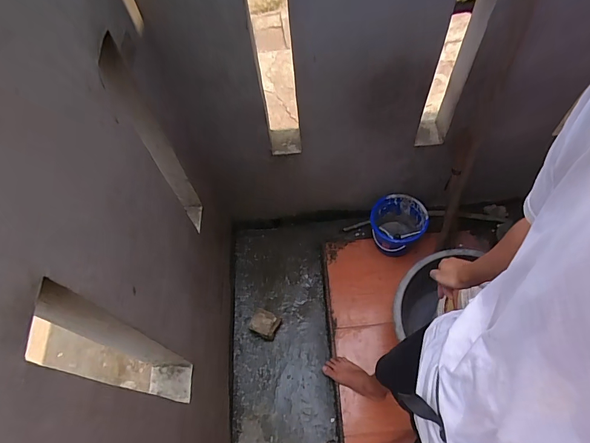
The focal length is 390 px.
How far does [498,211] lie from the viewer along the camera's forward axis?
176.2 cm

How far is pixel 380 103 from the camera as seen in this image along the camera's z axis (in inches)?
52.15

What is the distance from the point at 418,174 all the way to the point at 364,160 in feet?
0.786

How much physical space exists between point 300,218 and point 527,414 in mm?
1564

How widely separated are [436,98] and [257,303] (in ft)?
4.885

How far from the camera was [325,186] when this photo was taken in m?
1.677

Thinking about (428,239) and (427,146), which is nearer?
(427,146)

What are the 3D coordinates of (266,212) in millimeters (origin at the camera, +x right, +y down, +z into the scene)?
(-123, -36, 1791)

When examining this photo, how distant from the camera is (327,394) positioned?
1.476 metres

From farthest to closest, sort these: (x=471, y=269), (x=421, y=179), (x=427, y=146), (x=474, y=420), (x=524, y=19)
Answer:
(x=421, y=179), (x=427, y=146), (x=524, y=19), (x=471, y=269), (x=474, y=420)

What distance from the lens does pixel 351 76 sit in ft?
3.682

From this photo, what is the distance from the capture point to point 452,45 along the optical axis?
2.405 meters

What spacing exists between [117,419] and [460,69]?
123.2cm

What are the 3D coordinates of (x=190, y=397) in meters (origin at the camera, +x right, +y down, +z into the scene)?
(-0.283, 0.481, 1.056)

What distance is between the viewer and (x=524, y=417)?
1.058 ft

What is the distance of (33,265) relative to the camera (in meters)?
0.529

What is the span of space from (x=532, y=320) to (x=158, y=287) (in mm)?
836

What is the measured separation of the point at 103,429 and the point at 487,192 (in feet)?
5.145

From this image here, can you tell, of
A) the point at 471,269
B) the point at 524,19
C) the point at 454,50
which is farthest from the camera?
the point at 454,50

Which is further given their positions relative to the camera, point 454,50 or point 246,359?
point 454,50

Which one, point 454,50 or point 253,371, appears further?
point 454,50

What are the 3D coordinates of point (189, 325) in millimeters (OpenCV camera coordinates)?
(-284, 285, 1066)

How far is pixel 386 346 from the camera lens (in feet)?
5.083
